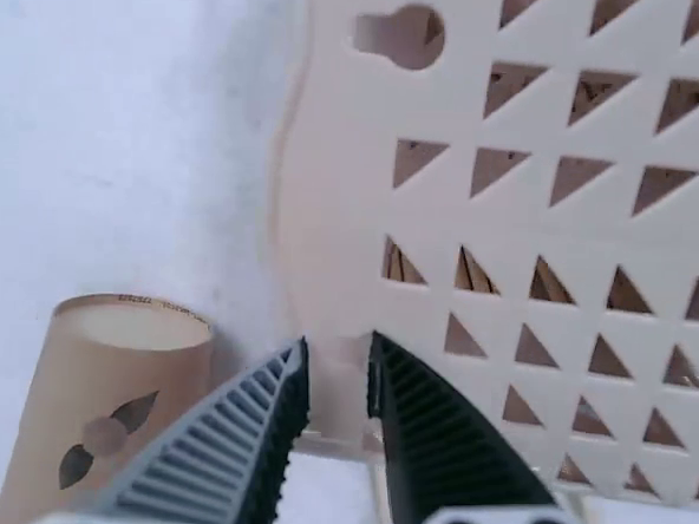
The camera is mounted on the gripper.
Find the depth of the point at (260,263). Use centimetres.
17.2 centimetres

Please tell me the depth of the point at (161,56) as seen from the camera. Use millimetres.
151 millimetres

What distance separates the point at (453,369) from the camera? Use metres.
0.146 metres

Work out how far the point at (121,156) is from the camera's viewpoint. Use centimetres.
16.2 centimetres

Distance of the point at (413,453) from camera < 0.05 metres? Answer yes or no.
no

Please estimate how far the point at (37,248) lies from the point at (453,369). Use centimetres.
14.0 centimetres

